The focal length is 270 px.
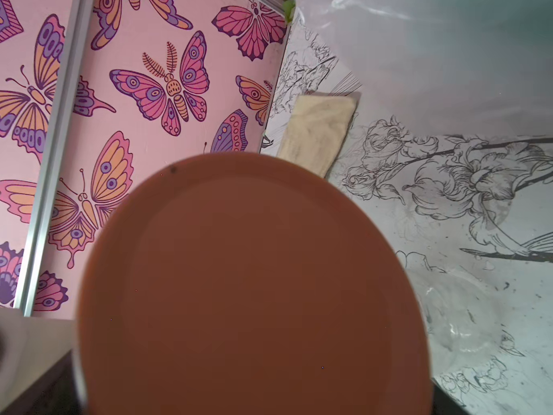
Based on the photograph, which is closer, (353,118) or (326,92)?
(353,118)

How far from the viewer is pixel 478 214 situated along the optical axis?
0.946ft

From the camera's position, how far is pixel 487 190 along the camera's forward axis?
28.6cm

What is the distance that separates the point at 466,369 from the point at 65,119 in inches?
24.19

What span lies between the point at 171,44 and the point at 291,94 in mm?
263

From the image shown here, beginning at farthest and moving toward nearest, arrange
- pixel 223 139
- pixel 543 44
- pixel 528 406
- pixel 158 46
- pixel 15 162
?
pixel 223 139, pixel 158 46, pixel 15 162, pixel 528 406, pixel 543 44

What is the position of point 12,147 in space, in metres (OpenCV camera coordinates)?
(-0.461, -0.097, 0.396)

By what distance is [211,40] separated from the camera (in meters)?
0.555

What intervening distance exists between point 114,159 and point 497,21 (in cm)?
56.6

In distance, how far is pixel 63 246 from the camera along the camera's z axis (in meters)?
0.475

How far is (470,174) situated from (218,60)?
503 millimetres

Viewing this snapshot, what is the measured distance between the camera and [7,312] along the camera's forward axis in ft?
0.303

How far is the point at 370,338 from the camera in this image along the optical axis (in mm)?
70

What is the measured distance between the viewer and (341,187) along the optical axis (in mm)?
415

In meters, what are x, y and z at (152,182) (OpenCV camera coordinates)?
(-0.034, -0.006, 0.069)

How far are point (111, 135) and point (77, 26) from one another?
0.177 meters

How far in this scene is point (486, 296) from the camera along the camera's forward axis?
0.276 meters

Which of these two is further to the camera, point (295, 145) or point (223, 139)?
point (223, 139)

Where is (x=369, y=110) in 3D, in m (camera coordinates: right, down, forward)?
(0.124, -0.127, 0.396)

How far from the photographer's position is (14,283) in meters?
0.442

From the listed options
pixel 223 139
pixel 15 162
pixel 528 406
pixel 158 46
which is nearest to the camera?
pixel 528 406

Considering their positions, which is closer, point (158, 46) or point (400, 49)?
point (400, 49)

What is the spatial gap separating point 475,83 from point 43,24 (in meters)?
0.598
